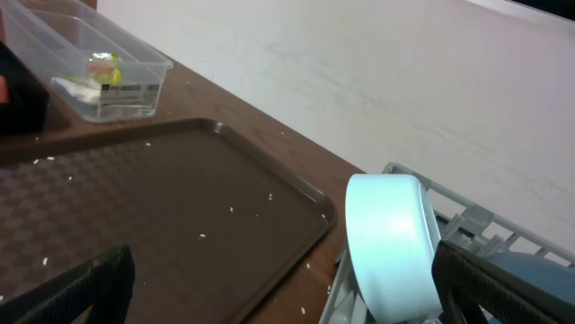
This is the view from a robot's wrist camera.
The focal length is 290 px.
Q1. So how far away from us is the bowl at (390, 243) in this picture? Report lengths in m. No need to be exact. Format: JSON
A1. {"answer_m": 0.19}

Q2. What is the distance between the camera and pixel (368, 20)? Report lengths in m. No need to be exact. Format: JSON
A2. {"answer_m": 0.55}

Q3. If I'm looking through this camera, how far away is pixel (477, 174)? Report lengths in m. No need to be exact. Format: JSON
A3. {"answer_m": 0.53}

